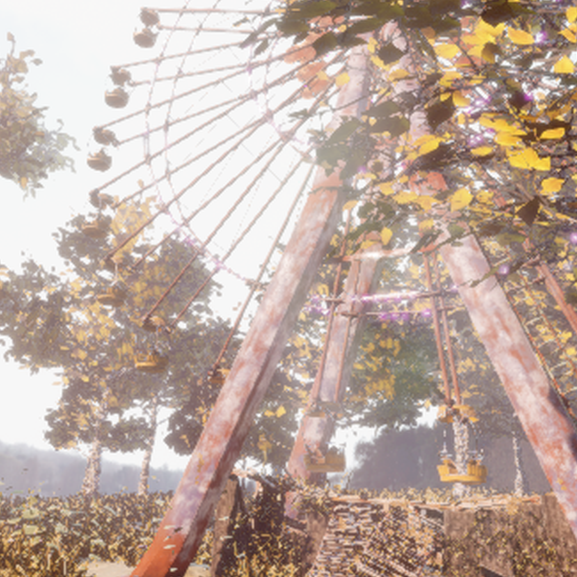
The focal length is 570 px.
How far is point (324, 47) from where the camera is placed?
256 inches

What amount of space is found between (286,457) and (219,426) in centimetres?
2746

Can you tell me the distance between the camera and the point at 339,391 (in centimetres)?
2898

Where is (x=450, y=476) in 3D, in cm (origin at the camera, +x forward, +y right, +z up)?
(2153, 576, -656)

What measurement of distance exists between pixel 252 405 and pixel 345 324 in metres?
8.10

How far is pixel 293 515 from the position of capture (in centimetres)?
2810

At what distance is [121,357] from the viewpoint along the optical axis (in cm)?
5637

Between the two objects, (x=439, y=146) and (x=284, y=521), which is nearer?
(x=439, y=146)

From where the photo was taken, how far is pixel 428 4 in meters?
6.51

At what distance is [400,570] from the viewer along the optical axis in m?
18.5

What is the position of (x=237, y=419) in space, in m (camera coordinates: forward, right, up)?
(22.10, -1.96, -4.75)

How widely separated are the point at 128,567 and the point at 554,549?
1627 cm

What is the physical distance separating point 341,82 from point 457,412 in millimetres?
14927

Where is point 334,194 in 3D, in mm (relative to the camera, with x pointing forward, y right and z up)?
(24424, 1981, 4222)

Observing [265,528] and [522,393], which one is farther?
[265,528]

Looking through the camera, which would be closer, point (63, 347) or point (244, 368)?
point (244, 368)

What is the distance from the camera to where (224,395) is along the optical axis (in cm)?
2260

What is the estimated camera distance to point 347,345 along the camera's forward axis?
26.9m

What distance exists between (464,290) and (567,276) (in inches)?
1340

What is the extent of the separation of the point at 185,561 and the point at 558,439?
13.4 metres

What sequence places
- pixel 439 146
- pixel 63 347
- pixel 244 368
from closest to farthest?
pixel 439 146 → pixel 244 368 → pixel 63 347

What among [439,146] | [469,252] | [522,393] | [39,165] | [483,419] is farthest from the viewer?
[483,419]

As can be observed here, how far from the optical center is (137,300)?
188 feet
